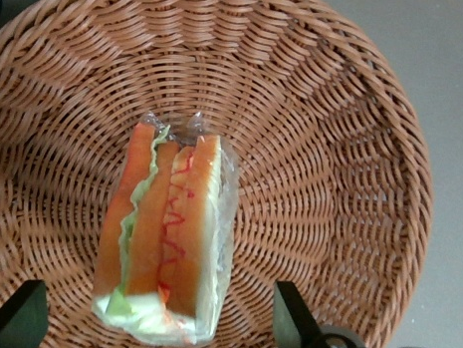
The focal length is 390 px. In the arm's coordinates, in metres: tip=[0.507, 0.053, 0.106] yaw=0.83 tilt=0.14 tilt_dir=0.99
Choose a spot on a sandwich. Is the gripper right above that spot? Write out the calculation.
Sandwich: pixel (165, 234)
Going straight down, the gripper lands at: (163, 288)
Gap right in the image ≈ 0.002 m
Gap up in the image ≈ 0.023 m
Image right, in the arm's axes = (cos(yaw), sin(yaw)) = (cos(0.83), sin(0.83)) = (0.675, 0.738)
Image up, in the arm's axes = (-sin(yaw), cos(yaw)) = (-0.738, 0.675)
Move = gap right · image right + gap up · image up = 0.002 · (0.675, 0.738) + 0.023 · (-0.738, 0.675) = (-0.016, 0.017) m
New position = tip + move = (0.507, 0.053) + (-0.016, 0.017) = (0.491, 0.070) m
Distance to move = √((-0.016)² + 0.017²) = 0.023 m
Lined up (within 0.02 m)? 0.023 ≥ 0.02, so no
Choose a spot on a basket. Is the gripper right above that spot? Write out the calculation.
Basket: pixel (340, 151)
Going straight down, the gripper lands at: (163, 288)
Gap right in the image ≈ 0.125 m
Gap up in the image ≈ 0.045 m
Image right, in the arm's axes = (cos(yaw), sin(yaw)) = (cos(0.83), sin(0.83)) = (0.675, 0.738)
Image up, in the arm's axes = (-sin(yaw), cos(yaw)) = (-0.738, 0.675)
Move = gap right · image right + gap up · image up = 0.125 · (0.675, 0.738) + 0.045 · (-0.738, 0.675) = (0.051, 0.123) m
New position = tip + move = (0.507, 0.053) + (0.051, 0.123) = (0.558, 0.176) m
Distance to move = √(0.051² + 0.123²) = 0.133 m
Lined up (within 0.02 m)? 0.133 ≥ 0.02, so no
